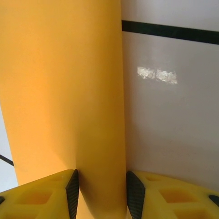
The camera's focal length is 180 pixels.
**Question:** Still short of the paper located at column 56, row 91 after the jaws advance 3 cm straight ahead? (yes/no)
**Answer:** no

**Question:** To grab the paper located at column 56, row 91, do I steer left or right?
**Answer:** left

